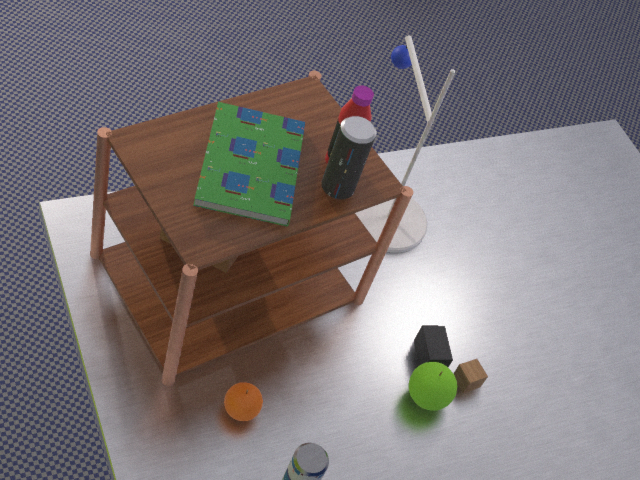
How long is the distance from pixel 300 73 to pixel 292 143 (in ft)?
5.198

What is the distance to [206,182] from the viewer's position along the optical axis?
1400 mm

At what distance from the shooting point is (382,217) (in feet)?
6.093

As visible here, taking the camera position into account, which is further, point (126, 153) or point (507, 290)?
point (507, 290)

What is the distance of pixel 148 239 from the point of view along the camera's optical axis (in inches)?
59.90

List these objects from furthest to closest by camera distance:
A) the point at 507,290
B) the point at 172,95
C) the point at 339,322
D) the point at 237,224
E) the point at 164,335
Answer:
the point at 172,95, the point at 507,290, the point at 339,322, the point at 164,335, the point at 237,224

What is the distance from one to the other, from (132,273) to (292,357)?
31.3cm

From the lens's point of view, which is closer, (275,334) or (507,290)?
(275,334)

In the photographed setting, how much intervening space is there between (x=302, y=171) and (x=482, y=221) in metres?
0.578

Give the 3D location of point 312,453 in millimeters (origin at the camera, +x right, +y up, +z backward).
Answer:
(-11, -309, -1385)

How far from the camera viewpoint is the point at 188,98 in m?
2.849

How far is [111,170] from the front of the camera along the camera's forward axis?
2615mm

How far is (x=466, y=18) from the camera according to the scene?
339.8cm

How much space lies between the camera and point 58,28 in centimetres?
290.8

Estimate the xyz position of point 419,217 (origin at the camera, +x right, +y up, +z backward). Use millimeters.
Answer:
(195, 44, -1879)

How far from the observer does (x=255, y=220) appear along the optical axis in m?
1.398

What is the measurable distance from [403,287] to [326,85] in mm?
1372
